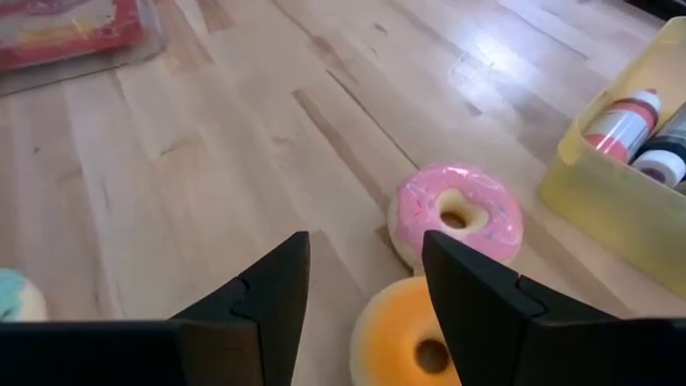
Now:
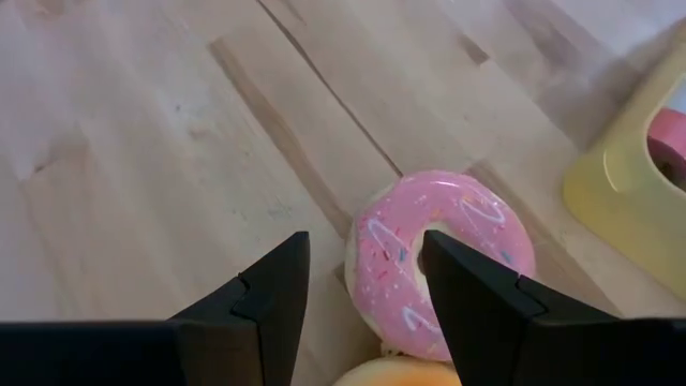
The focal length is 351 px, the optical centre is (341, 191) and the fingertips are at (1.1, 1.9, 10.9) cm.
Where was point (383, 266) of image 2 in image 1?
[417, 209]
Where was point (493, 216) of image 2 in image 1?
[492, 186]
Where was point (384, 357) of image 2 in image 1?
[413, 277]
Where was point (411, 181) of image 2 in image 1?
[433, 165]
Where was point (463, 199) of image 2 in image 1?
[471, 176]
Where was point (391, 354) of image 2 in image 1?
[420, 279]
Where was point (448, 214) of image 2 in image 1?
[461, 183]
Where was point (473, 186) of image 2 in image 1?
[477, 171]
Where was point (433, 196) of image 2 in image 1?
[450, 172]
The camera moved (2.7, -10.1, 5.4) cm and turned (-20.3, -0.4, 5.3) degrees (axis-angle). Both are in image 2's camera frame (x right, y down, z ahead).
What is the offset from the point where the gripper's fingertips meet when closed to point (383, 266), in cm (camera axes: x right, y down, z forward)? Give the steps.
In image 1: (417, 209)
Lens distortion: small
Without the rotation = (417, 209) rotated by (20.3, 0.4, -5.3) degrees = (419, 74)
Parallax in y = 74 - 266 = -192 px
Pixels from centre = 74 - 191 = -117 px
Depth = (focal length * move down - pixels from centre * move ahead) / parallax = (351 * (-10.1) - (-117) * 5.4) / (-192) = (-3545.1 - (-631.8)) / (-192) = -2913.3 / (-192) = 15.2 cm
Right of the camera = (x - centre x) * depth / focal length = (383 - 341) * 15.2 / 351 = 1.8 cm
Down from the camera = (y - centre y) * depth / focal length = (266 - 191) * 15.2 / 351 = 3.2 cm
From the fingertips = (right, down, depth) - fingertips = (1.8, 3.2, 15.2) - (1.1, 1.9, 10.9) = (0.7, 1.3, 4.3) cm
Would closing now pinch that exact spot? no
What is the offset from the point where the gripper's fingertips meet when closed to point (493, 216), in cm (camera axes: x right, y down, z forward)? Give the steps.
In image 1: (492, 186)
Lens distortion: small
Without the rotation = (492, 186) rotated by (20.3, 0.4, -5.3) degrees = (500, 39)
Parallax in y = 39 - 216 = -177 px
Pixels from centre = 39 - 191 = -152 px
Depth = (focal length * move down - pixels from centre * move ahead) / parallax = (351 * (-10.1) - (-152) * 5.4) / (-177) = (-3545.1 - (-820.8)) / (-177) = -2724.3 / (-177) = 15.4 cm
Right of the camera = (x - centre x) * depth / focal length = (493 - 341) * 15.4 / 351 = 6.7 cm
Down from the camera = (y - centre y) * depth / focal length = (216 - 191) * 15.4 / 351 = 1.1 cm
From the fingertips = (right, down, depth) - fingertips = (6.7, 1.1, 15.4) - (1.1, 1.9, 10.9) = (5.6, -0.8, 4.5) cm
Would closing now pinch that exact spot? no
